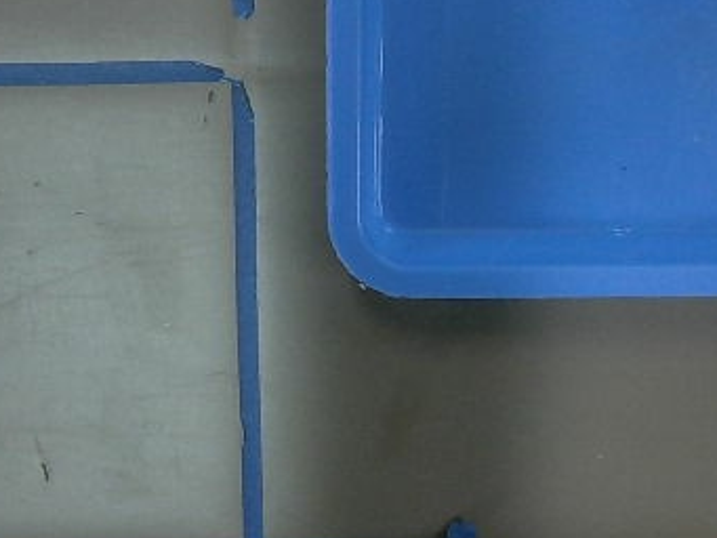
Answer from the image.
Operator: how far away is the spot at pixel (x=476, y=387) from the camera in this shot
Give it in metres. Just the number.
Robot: 0.477
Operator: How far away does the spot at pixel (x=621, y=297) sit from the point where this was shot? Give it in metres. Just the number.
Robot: 0.469
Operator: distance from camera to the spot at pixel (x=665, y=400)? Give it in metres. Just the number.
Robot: 0.483
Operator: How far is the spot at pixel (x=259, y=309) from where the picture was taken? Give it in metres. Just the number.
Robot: 0.463
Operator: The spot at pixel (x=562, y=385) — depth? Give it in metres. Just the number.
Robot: 0.479
